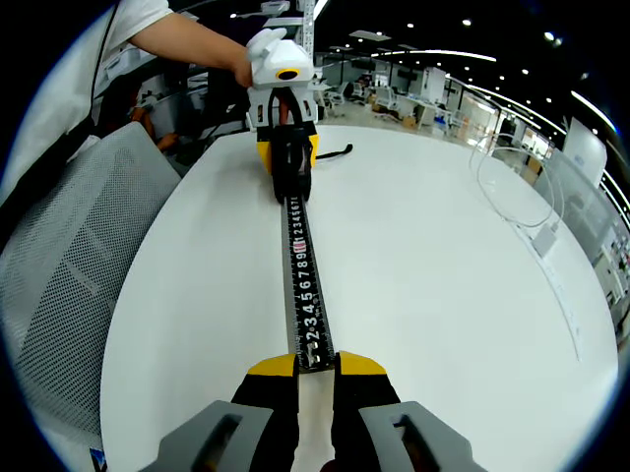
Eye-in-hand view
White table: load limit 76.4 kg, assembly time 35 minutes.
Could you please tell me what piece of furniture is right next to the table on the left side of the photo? A chair with a grey mesh back is next to the table on the left.
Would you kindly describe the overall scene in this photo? A wide-angle view shows a white table in an office, with a strip marked with numbers stretched out between a gripper in the foreground and a white and yellow device at the far end. A person's arm reaches in from the left to hold that device. Desks, chairs and ceiling lights can be seen in the background.
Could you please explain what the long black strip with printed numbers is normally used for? It is normally used for measuring lengths.
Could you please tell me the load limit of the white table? 76.4 kg
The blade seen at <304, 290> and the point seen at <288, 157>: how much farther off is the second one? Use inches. 2.5
